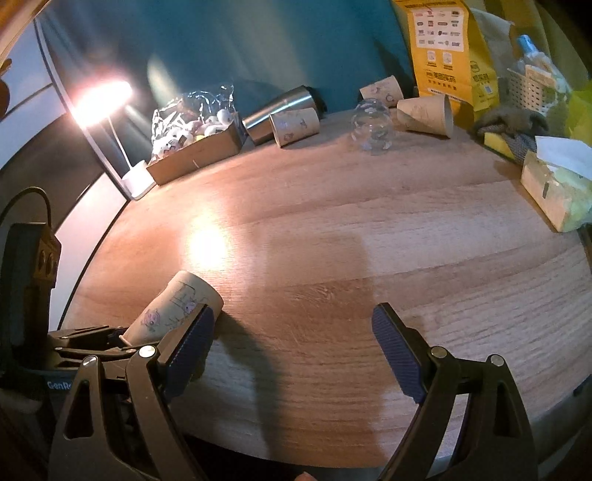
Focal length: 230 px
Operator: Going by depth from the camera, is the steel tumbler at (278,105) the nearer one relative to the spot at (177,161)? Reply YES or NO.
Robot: YES
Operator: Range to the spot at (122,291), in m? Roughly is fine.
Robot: Roughly 0.29 m.
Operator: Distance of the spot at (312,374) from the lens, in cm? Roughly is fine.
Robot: Approximately 15 cm.
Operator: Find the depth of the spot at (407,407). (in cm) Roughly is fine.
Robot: Around 11 cm.
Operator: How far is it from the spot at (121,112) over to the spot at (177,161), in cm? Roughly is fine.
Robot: Best guess: 26 cm.
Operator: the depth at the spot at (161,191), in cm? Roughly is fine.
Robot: Estimated at 50 cm.
